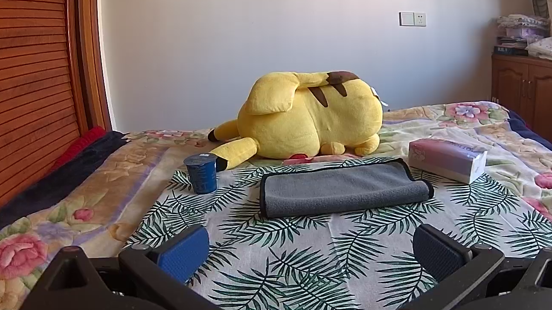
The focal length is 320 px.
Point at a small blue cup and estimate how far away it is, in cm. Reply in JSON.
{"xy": [200, 173], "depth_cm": 56.7}
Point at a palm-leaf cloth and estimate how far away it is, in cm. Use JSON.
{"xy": [302, 268], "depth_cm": 37.3}
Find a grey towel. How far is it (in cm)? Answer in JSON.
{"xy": [344, 189], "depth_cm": 55.6}
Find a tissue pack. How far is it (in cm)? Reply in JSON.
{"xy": [449, 159], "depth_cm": 58.1}
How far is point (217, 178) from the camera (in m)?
0.649
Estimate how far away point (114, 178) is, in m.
0.626
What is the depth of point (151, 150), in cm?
81.8
